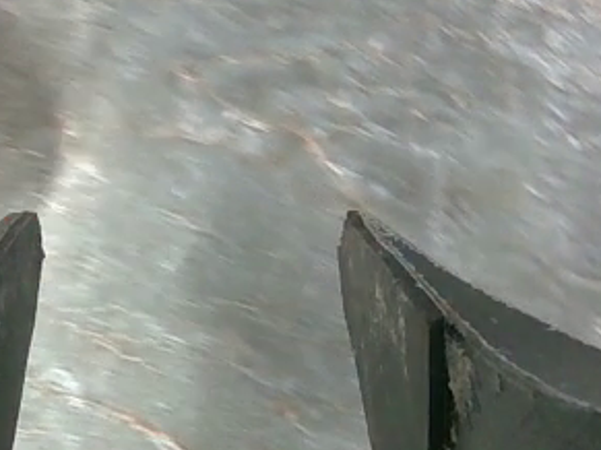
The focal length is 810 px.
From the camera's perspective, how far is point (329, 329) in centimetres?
21.7

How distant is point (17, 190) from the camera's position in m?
0.21

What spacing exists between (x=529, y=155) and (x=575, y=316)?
4.2 centimetres

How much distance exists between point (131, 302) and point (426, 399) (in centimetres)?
12.9

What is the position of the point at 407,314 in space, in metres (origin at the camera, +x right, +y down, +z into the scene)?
(0.013, 0.011, 0.107)

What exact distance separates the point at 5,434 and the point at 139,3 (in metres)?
0.13

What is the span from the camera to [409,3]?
0.713ft

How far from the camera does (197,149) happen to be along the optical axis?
0.22 meters

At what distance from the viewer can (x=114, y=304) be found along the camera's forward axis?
21.6cm

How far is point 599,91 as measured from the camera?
21.8 centimetres

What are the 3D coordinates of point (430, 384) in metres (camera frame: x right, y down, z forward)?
(0.015, 0.019, 0.100)

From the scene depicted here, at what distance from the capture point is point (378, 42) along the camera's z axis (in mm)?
217

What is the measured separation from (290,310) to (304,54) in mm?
68

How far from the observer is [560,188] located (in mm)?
218

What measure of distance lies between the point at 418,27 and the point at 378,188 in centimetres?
4.5

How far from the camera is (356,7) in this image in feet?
0.71

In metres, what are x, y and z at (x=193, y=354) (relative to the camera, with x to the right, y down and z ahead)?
(-0.029, 0.034, 0.216)

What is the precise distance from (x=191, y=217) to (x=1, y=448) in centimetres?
10.4
